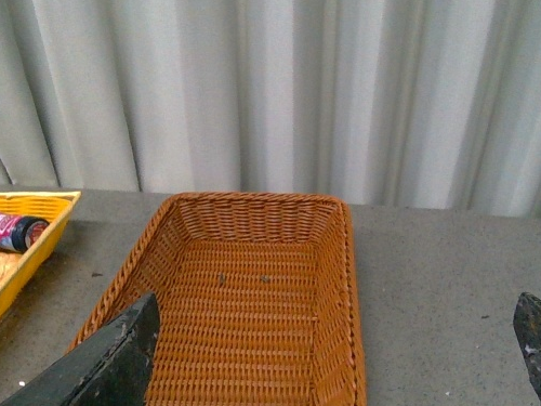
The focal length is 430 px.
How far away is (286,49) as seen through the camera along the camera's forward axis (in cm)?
59.4

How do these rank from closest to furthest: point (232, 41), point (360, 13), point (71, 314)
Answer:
1. point (71, 314)
2. point (360, 13)
3. point (232, 41)

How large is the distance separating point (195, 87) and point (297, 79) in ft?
0.481

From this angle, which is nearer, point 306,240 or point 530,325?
point 530,325

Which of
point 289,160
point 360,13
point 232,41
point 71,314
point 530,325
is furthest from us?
point 289,160

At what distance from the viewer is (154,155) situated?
2.363 feet

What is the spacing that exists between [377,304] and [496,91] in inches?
14.65

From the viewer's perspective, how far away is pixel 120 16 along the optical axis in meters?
0.620

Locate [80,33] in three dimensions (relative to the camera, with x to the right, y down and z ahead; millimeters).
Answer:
(-259, -232, 601)

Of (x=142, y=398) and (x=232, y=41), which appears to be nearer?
(x=142, y=398)

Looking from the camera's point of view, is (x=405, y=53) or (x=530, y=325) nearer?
(x=530, y=325)

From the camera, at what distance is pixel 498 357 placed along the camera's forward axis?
0.420 metres

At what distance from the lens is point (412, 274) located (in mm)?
539

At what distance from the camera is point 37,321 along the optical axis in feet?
1.602

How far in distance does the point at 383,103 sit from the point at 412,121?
6.9 centimetres

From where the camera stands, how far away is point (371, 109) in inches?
24.55

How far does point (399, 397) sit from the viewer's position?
0.386 meters

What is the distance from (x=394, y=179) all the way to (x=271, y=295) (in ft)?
1.097

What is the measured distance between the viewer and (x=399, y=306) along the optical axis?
48.8cm

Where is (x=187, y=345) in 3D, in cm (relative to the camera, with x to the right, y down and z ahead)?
(-8.2, 14.2, 43.0)

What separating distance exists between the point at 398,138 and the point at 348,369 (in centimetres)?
43.2

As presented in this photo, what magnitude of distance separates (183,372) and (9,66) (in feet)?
1.742

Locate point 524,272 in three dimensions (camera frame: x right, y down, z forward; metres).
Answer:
(0.329, 0.090, 0.539)
